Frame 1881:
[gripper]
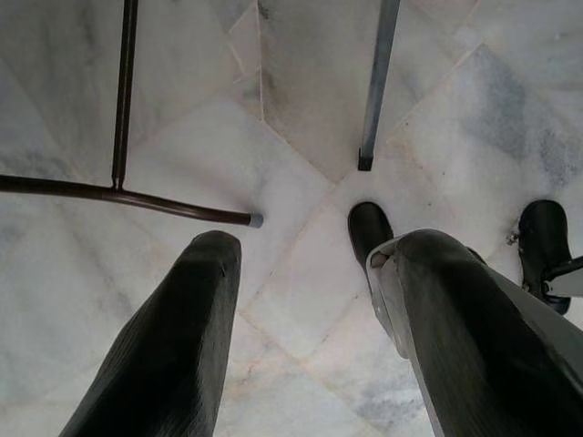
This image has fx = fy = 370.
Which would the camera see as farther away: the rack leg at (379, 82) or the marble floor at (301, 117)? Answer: marble floor
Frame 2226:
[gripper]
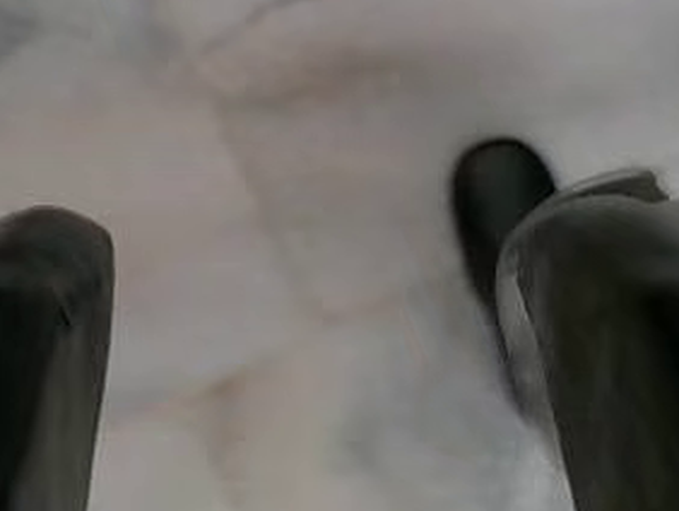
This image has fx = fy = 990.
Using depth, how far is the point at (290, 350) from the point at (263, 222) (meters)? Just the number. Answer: 0.090
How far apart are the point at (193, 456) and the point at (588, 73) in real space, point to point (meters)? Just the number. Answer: 0.370
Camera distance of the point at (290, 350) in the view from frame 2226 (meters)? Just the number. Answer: 0.667
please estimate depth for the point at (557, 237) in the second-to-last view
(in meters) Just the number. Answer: 0.598
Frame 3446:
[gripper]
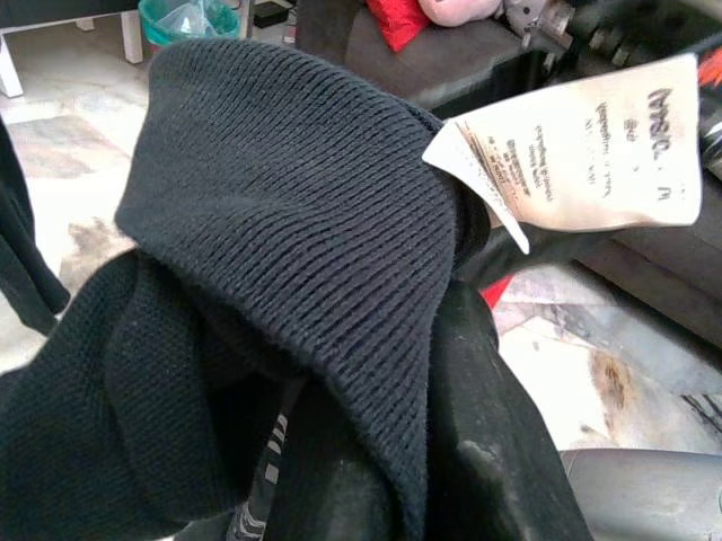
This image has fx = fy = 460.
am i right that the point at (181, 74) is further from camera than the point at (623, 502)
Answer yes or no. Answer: No
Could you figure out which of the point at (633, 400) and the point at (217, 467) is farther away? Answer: point at (633, 400)
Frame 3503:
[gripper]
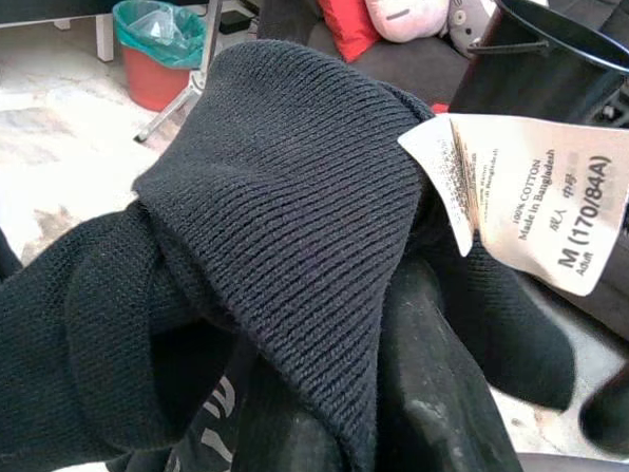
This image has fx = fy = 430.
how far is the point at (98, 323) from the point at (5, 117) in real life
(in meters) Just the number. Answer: 1.190
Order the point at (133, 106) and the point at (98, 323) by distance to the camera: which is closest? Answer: point at (98, 323)
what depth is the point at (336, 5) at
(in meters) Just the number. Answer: 0.967
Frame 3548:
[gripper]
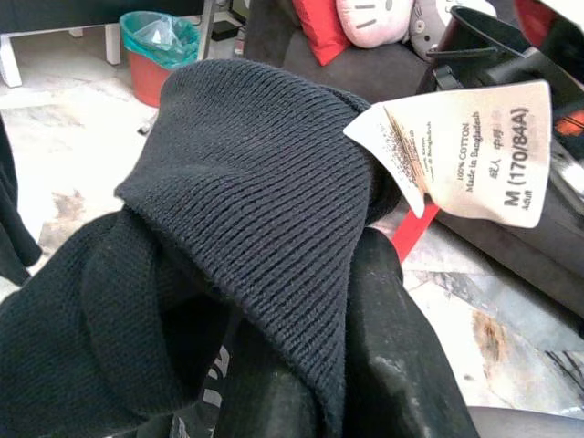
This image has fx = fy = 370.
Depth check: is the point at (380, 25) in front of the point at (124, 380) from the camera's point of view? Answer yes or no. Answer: No
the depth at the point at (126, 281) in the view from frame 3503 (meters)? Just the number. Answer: 0.070
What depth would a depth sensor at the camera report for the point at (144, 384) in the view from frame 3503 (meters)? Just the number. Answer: 0.074
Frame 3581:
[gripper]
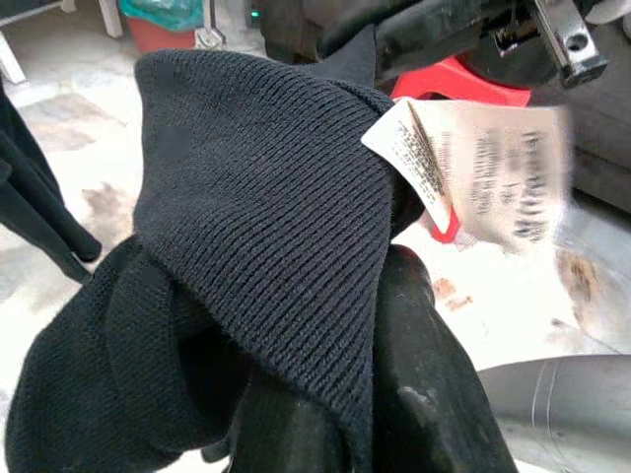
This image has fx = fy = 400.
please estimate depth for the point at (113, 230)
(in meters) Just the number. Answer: 0.893
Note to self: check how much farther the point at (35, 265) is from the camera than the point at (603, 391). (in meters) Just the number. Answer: 0.557
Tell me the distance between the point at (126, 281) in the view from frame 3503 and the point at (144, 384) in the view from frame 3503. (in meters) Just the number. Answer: 0.019
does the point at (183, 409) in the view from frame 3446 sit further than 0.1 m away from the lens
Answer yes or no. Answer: No
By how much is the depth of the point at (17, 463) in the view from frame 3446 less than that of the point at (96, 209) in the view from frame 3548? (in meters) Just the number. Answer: 0.856
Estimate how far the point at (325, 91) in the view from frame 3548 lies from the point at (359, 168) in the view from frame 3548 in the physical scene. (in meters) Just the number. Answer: 0.022
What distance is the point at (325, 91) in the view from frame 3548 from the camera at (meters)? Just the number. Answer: 0.086
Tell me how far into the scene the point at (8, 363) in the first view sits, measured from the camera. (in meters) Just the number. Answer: 0.724
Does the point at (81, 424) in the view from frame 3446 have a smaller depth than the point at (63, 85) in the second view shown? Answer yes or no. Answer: Yes
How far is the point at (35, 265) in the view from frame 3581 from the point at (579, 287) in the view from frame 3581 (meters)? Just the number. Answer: 1.233
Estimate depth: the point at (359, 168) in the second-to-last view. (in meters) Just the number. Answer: 0.078
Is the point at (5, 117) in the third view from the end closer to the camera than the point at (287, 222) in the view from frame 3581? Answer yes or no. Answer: No
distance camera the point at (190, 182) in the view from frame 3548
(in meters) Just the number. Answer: 0.067
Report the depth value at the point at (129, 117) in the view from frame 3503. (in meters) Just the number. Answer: 1.036
